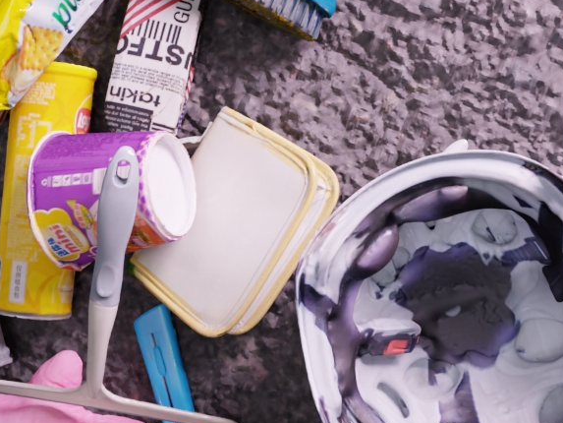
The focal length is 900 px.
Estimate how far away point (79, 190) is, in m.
0.65
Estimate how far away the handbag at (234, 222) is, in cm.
74.1
